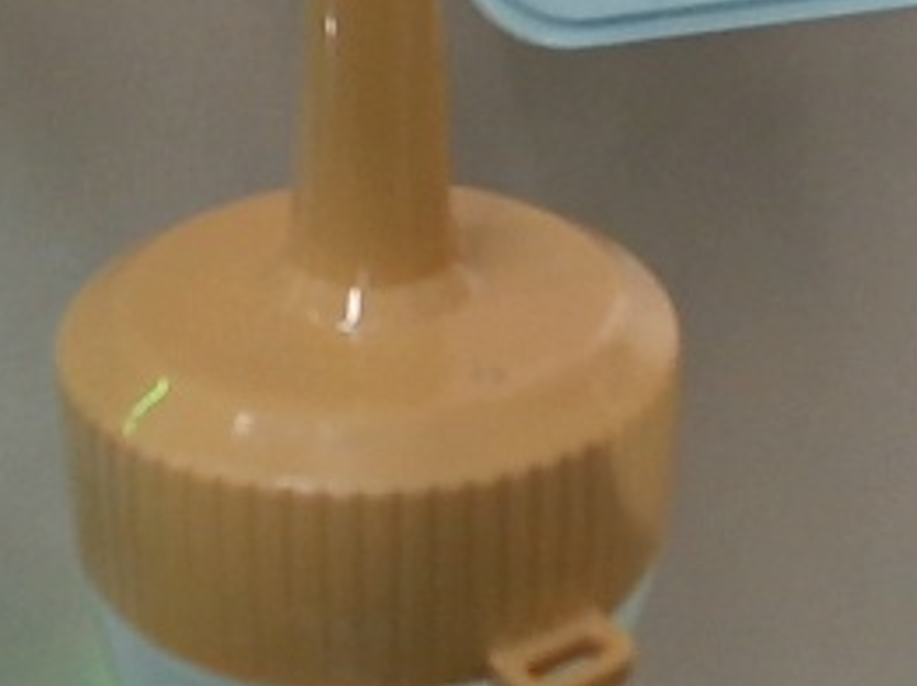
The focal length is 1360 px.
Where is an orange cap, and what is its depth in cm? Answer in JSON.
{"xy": [376, 393], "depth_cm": 9.3}
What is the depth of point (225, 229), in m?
0.110
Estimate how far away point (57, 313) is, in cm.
40.1
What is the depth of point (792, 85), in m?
0.292
